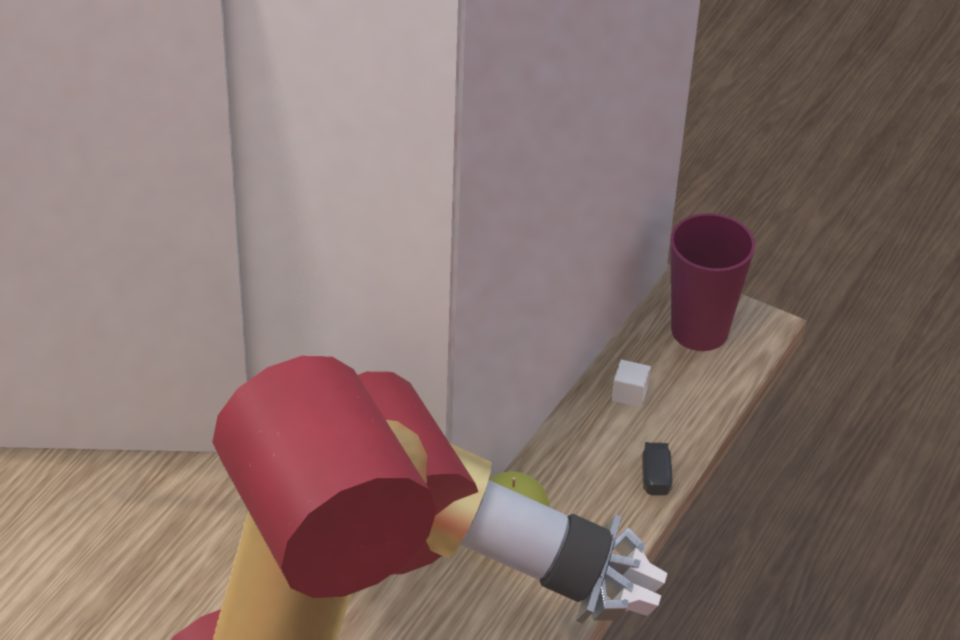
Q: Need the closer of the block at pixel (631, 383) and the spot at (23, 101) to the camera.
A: the spot at (23, 101)
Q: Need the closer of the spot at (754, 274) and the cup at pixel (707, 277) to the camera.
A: the cup at pixel (707, 277)
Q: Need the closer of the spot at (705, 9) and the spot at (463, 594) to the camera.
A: the spot at (463, 594)
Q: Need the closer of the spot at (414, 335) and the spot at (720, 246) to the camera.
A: the spot at (414, 335)
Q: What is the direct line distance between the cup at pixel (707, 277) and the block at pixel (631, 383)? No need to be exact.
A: around 12 centimeters
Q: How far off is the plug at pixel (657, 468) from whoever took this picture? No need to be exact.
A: around 187 centimeters
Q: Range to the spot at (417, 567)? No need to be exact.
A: around 163 centimeters
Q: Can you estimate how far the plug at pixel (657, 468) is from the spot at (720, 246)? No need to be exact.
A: around 24 centimeters
